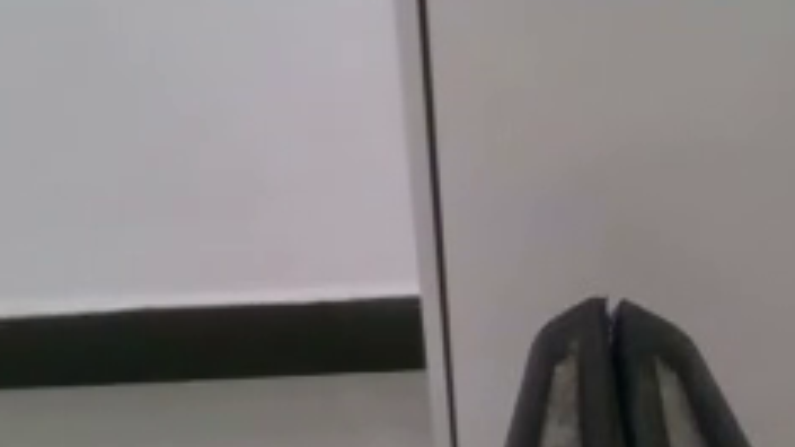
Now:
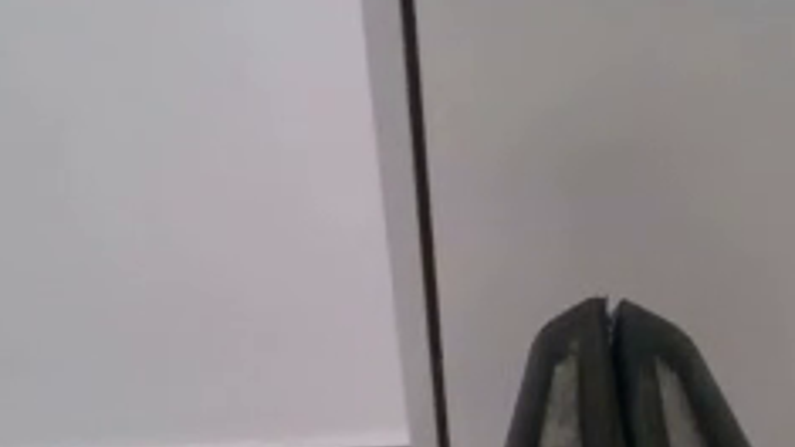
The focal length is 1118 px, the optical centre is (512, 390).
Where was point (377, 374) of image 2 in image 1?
[386, 230]
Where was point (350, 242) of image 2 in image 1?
[364, 104]
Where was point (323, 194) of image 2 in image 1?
[342, 60]
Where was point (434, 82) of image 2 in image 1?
out of view
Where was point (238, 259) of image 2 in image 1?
[270, 118]
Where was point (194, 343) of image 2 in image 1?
[231, 196]
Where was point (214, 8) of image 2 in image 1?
out of view
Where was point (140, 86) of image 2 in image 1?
out of view
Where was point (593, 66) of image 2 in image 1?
out of view
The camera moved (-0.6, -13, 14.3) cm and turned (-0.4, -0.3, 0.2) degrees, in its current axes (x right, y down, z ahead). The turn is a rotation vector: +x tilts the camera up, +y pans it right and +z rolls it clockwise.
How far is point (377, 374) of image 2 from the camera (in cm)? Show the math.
In image 1: (386, 230)
Lens distortion: small
Without the rotation = (386, 230) rotated by (0.4, 0.3, -0.2) degrees = (391, 223)
Disparity in y = 223 - 374 = -151 px
Pixels from centre = 223 - 390 = -167 px
Depth = (focal length * move down - pixels from centre * move ahead) / disparity = (1118 * (-13) - (-167) * 14.3) / (-151) = (-14534 - (-2388.1)) / (-151) = -12145.9 / (-151) = 80.4 cm
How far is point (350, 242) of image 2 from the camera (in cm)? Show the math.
In image 1: (364, 104)
Lens distortion: small
Without the rotation = (364, 104) rotated by (0.4, 0.3, -0.2) degrees = (369, 96)
Disparity in y = 96 - 242 = -146 px
Pixels from centre = 96 - 390 = -294 px
Depth = (focal length * move down - pixels from centre * move ahead) / disparity = (1118 * (-13) - (-294) * 14.3) / (-146) = (-14534 - (-4204.2)) / (-146) = -10329.8 / (-146) = 70.8 cm
